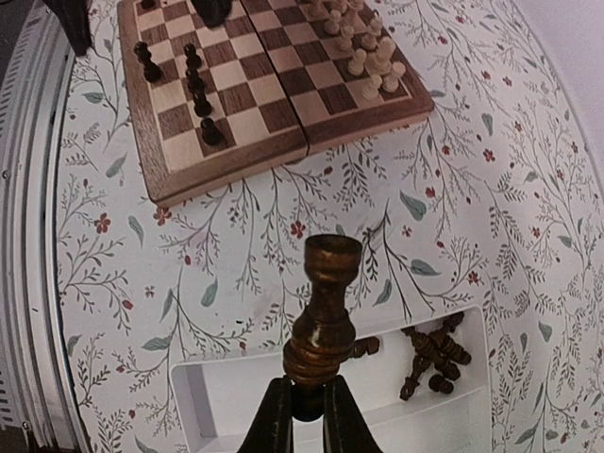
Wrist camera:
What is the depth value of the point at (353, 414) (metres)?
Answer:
0.07
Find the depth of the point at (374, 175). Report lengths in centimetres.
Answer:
30
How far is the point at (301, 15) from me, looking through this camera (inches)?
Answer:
12
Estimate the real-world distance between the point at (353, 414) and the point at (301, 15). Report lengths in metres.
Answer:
0.36
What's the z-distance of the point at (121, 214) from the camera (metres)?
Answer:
0.27
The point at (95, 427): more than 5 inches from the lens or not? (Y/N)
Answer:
Y
